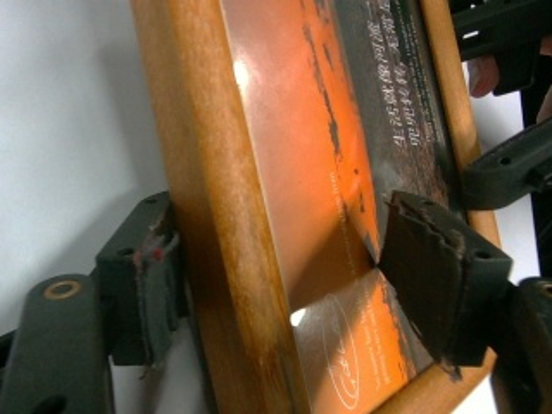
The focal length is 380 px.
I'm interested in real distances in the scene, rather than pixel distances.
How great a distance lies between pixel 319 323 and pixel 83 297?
48 mm

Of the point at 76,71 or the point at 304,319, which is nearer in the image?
the point at 304,319

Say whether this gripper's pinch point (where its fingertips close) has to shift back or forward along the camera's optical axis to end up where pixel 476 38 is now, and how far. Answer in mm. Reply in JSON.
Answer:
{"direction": "forward", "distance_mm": 56}

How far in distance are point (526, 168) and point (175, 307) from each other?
0.405ft

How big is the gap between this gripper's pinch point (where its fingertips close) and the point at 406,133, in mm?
49

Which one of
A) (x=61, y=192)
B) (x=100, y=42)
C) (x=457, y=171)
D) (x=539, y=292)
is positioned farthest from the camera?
(x=457, y=171)

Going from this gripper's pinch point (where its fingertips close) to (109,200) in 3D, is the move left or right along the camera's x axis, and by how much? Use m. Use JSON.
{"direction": "left", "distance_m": 0.048}

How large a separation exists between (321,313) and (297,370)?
0.046 ft

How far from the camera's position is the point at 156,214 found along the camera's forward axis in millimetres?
78

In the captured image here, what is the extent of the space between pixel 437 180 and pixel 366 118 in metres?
0.046

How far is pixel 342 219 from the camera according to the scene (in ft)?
0.305

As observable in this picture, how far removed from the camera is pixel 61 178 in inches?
3.77

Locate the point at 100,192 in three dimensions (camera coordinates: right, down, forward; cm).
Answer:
(-4.8, -0.4, 10.0)

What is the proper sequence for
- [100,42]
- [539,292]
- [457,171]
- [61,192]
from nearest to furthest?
[539,292] → [61,192] → [100,42] → [457,171]

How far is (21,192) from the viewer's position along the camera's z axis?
0.292ft

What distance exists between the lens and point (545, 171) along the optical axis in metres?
0.130

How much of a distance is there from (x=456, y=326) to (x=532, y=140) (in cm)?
9.9

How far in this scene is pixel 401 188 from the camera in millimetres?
111

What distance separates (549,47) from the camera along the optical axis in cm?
17.2

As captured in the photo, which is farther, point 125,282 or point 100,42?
point 100,42

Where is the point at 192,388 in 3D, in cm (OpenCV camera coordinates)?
(-2.0, 4.4, 8.9)

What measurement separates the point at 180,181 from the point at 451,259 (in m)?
0.055

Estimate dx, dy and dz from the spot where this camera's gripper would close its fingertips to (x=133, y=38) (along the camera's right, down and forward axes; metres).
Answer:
(-0.051, -0.066, 0.012)

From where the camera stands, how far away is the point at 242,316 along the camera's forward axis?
0.226 ft

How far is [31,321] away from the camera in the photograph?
0.054 m

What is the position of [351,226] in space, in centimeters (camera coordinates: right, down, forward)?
(1.8, 0.5, 9.4)
